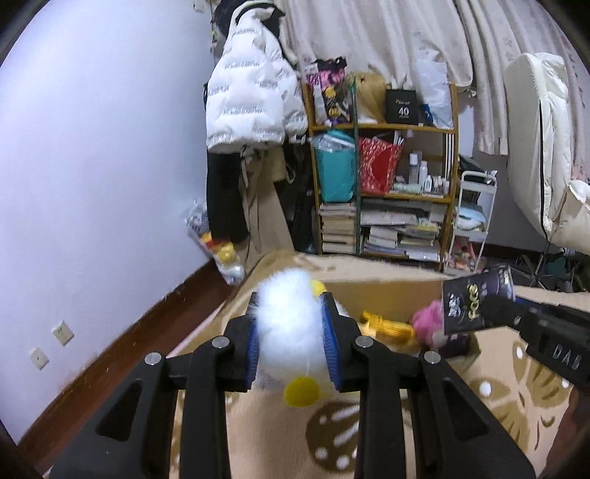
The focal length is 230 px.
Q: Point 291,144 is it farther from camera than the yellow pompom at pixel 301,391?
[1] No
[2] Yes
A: [2]
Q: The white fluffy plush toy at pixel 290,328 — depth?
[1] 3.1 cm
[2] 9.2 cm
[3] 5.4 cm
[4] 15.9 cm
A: [2]
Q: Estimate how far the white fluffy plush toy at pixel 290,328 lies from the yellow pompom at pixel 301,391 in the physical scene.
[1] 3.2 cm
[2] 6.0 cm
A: [1]
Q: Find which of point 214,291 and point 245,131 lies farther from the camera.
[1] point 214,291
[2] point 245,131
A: [1]
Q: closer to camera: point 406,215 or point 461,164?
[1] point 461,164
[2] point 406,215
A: [1]
